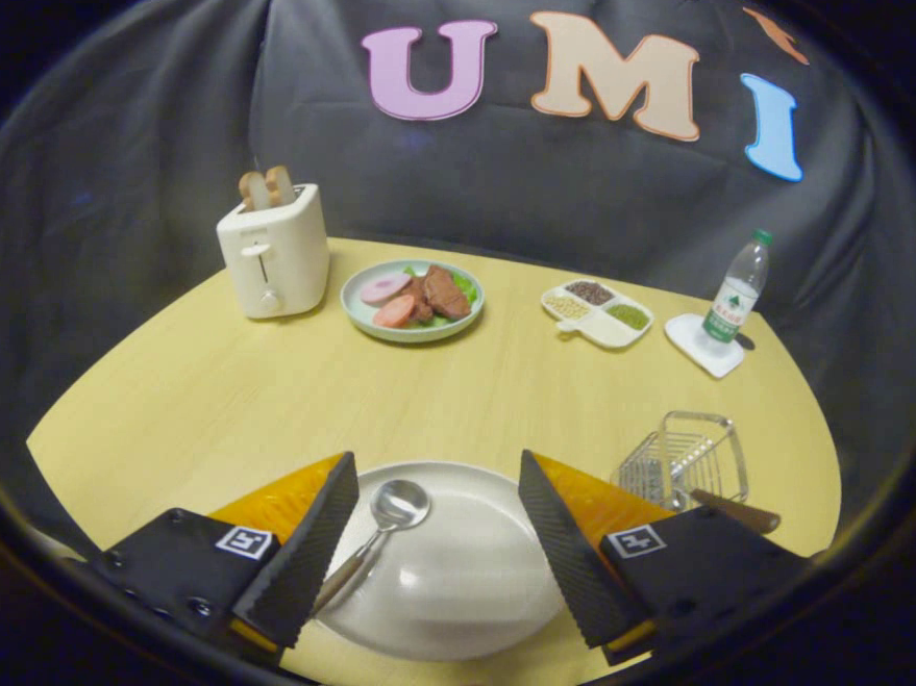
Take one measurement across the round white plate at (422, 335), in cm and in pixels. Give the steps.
Real size ≈ 20.9 cm
Edges: (341, 301), (484, 301)
Size in pixels = 484 - 341 = 143 px
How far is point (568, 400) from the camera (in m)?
0.35
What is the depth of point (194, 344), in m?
0.41
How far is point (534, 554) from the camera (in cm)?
19.8
